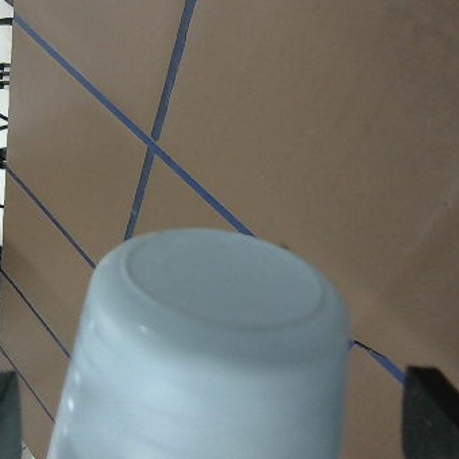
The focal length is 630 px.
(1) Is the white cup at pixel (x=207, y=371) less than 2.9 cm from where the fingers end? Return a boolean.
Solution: True
